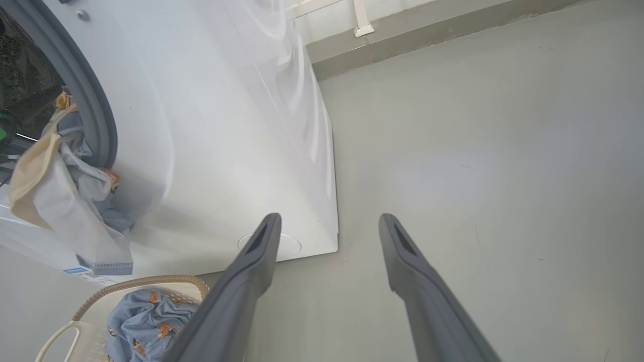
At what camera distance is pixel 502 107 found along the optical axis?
520 millimetres

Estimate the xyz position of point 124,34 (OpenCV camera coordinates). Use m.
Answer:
(-0.149, -0.107, 0.177)

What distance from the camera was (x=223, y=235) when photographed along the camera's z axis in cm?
36.9

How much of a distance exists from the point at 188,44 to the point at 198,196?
0.590ft

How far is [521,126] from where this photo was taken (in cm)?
47.1

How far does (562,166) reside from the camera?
0.391 m

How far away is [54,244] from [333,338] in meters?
0.466

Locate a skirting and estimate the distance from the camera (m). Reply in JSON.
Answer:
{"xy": [427, 30], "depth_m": 0.737}

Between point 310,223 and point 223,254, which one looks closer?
point 310,223

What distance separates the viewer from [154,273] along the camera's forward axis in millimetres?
475

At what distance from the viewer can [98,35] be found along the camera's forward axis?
0.180 metres

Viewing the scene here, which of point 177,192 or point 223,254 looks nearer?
point 177,192

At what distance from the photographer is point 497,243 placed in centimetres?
35.4

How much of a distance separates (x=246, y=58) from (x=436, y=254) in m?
0.366

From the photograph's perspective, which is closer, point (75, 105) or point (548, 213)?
point (75, 105)

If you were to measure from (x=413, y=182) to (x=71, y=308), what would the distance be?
0.804 metres

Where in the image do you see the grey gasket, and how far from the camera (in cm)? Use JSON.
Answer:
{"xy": [86, 90], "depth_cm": 21.3}

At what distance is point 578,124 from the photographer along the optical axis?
1.404ft

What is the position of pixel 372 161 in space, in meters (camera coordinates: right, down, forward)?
(0.110, -0.036, 0.546)
